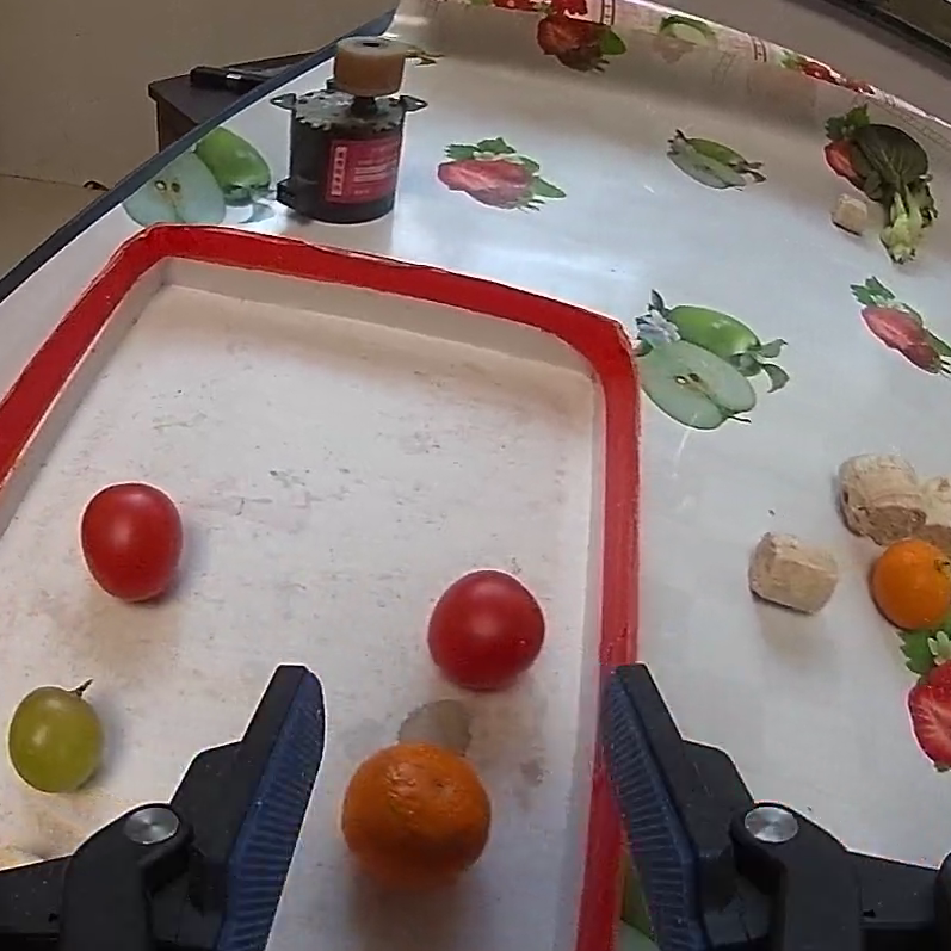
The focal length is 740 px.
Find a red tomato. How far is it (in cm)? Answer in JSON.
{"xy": [486, 624], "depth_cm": 19.4}
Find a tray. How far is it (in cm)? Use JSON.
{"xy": [360, 430], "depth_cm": 26.1}
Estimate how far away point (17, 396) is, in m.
0.210
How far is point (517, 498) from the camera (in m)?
0.255
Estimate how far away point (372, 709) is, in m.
0.200
